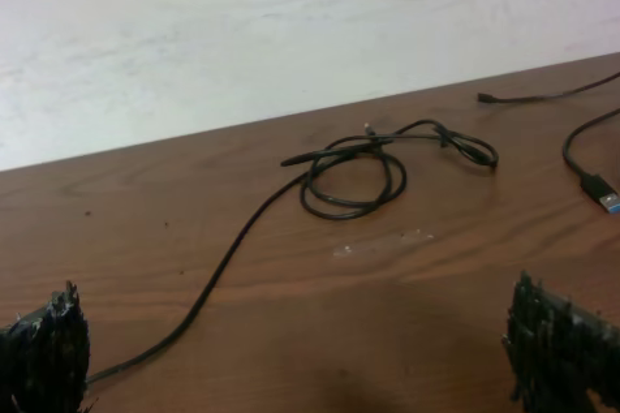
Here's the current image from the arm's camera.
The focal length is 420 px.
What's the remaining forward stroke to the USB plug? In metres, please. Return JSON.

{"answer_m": 0.249}

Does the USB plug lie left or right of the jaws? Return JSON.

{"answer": "right"}

